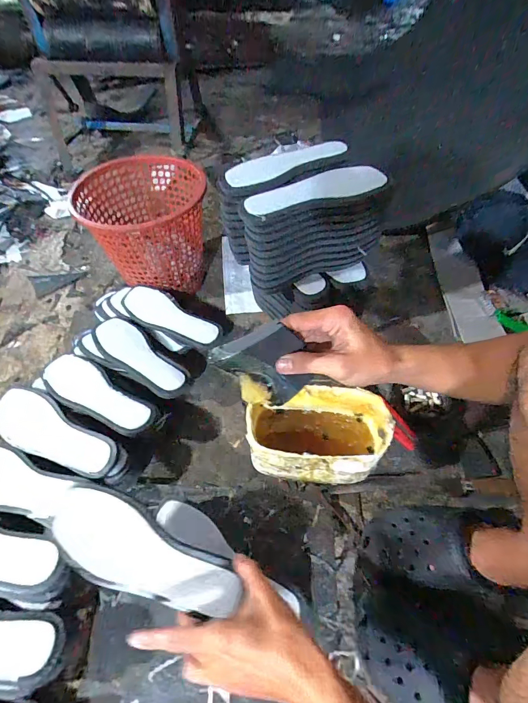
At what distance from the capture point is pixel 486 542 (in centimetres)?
46.0

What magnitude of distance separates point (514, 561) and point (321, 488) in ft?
0.84

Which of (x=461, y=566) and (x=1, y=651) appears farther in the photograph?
(x=461, y=566)

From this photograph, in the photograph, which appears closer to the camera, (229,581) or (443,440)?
(229,581)

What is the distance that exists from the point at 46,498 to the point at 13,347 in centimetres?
40.8

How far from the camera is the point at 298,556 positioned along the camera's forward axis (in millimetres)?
506

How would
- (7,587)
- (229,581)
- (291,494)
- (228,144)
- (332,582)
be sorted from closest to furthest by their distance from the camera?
(229,581)
(7,587)
(332,582)
(291,494)
(228,144)

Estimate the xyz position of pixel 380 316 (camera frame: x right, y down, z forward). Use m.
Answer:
(0.255, -0.076, 0.764)

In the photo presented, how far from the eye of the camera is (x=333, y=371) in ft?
1.08

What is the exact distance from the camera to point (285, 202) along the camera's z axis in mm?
522

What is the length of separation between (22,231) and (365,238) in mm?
959

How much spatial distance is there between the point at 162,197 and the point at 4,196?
65.7 cm

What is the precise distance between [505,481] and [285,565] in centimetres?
36.6

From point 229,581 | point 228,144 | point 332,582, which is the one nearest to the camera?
point 229,581

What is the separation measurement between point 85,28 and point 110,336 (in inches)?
41.14

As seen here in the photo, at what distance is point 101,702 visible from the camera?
1.405ft

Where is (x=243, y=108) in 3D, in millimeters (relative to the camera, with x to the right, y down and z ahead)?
(-80, -968, 1395)

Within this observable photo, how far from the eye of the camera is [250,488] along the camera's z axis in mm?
567

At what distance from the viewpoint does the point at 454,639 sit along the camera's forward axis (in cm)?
41.4

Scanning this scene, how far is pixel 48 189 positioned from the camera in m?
1.14

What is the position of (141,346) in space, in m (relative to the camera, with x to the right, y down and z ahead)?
(-0.232, -0.010, 0.665)

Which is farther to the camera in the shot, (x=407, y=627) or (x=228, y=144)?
(x=228, y=144)

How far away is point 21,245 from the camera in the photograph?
0.97 m
